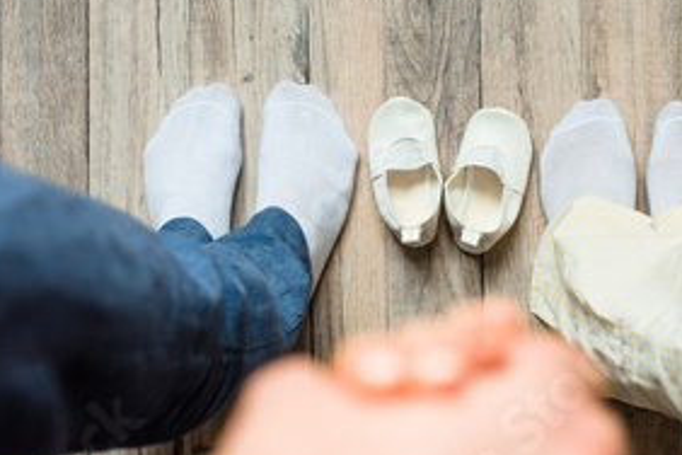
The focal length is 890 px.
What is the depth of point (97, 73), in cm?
83.5
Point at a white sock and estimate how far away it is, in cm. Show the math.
Pixel: (305, 165)
Edges: (291, 83), (318, 279)
Apparent size = √((318 − 291)² + (279 − 83)²) = 198 px
Real size ≈ 18.1 cm
Distance from the camera = focal length × real size ÷ apparent size = 890 × 18.1 ÷ 198 = 81.4 cm
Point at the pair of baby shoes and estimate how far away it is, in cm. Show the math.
Pixel: (467, 182)
Edges: (368, 158), (523, 192)
Apparent size = √((523 − 368)² + (192 − 158)²) = 159 px
Real size ≈ 14.6 cm
Distance from the camera = focal length × real size ÷ apparent size = 890 × 14.6 ÷ 159 = 81.7 cm
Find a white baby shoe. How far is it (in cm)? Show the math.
Pixel: (405, 170)
Edges: (397, 98), (414, 245)
Apparent size = √((414 − 397)² + (245 − 98)²) = 148 px
Real size ≈ 13.8 cm
Distance from the camera = focal length × real size ÷ apparent size = 890 × 13.8 ÷ 148 = 83.0 cm
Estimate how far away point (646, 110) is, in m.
0.836
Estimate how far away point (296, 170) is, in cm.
80.6
